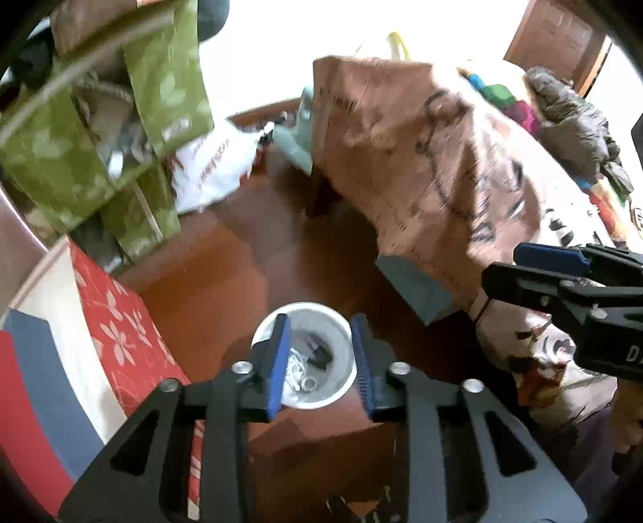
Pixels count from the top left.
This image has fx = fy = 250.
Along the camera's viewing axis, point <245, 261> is 64.6 cm out.
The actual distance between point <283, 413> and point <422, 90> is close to 67.7 cm.
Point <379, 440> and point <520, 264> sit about 56.2 cm from each other.
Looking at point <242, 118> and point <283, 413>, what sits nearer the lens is point <283, 413>.
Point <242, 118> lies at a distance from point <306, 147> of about 44.4 cm.
